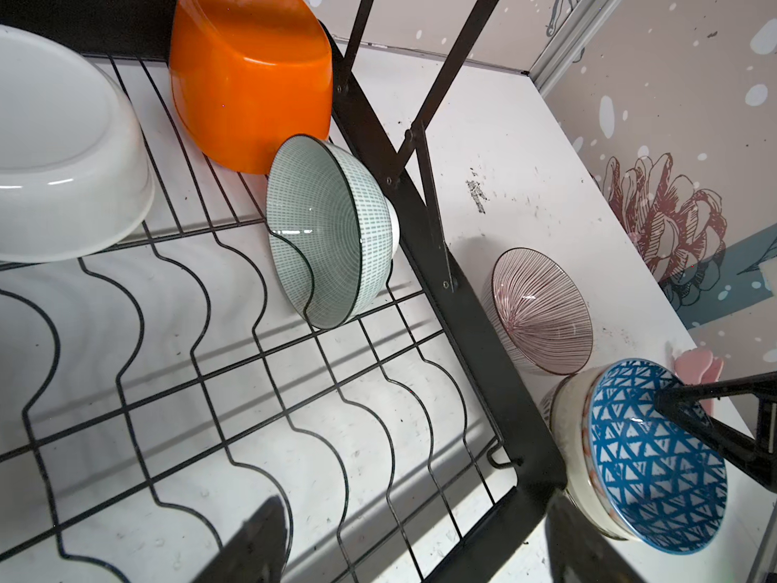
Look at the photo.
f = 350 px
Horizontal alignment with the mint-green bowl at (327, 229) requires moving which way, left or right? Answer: That's left.
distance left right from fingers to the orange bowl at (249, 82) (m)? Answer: Estimate: 0.100 m to the left.
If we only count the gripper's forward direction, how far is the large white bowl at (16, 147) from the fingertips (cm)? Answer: 11.5 cm in the pointing direction.
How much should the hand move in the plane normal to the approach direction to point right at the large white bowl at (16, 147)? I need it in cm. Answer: It's 17.9 cm to the left and 7.6 cm up in the gripper's frame.
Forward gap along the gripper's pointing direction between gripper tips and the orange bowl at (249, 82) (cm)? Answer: About 19.7 cm.
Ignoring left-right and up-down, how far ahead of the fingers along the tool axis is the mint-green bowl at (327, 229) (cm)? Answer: About 17.8 cm along the axis.
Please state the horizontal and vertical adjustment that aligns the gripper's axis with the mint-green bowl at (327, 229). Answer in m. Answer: The in-plane displacement from the gripper axis to the mint-green bowl at (327, 229) amounts to 0.056 m to the left and 0.024 m up.
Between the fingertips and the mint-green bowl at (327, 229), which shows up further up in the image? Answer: The mint-green bowl at (327, 229) is further up in the image.
